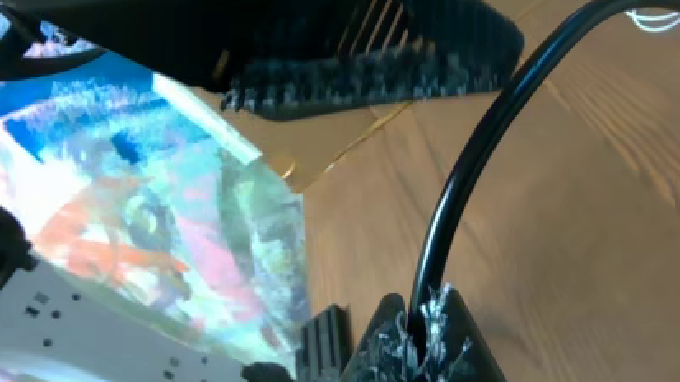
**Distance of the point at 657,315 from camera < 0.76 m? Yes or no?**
Yes

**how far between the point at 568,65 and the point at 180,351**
589 mm

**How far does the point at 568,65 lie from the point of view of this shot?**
700 mm

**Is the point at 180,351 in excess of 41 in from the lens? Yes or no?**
No

